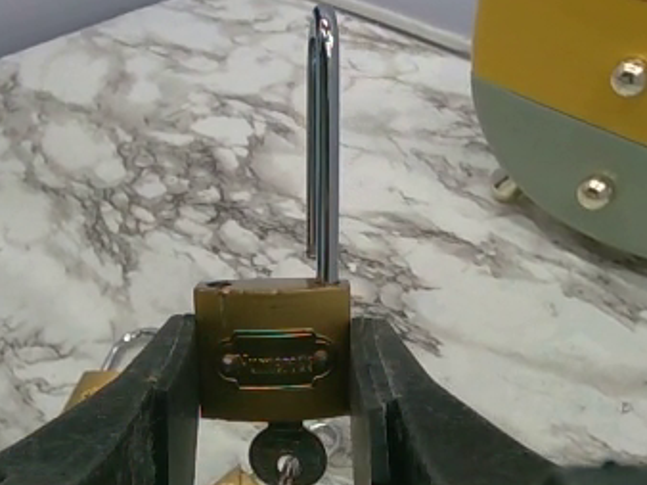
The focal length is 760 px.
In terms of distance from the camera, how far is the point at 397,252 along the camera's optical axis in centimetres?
51.0

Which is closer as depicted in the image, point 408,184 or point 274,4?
point 408,184

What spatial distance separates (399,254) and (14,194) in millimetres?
290

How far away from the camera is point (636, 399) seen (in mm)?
414

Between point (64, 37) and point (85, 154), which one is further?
point (64, 37)

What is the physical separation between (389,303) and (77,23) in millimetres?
537

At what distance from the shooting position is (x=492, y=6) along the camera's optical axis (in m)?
0.469

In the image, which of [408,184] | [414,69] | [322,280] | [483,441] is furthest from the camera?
[414,69]

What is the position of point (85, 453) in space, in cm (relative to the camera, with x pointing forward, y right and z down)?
(8.1, -2.6, 2.3)

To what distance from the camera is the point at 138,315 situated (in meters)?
0.462

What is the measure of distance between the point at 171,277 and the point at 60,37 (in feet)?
1.457

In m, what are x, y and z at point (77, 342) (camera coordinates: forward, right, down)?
(0.445, -0.146, 0.059)

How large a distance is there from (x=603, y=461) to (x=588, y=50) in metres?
0.226

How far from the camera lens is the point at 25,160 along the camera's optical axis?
0.594 meters

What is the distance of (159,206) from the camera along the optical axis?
549mm

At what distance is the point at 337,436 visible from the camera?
0.395m

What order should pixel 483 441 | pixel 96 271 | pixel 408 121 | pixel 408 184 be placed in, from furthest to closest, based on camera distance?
1. pixel 408 121
2. pixel 408 184
3. pixel 96 271
4. pixel 483 441

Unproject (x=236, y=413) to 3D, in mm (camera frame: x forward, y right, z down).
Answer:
(142, -16, 32)

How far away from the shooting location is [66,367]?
429 millimetres

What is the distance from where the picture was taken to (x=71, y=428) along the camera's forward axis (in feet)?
0.294

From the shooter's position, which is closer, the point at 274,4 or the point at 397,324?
the point at 397,324

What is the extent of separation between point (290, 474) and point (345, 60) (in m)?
0.626

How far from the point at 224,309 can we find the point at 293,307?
0.013m
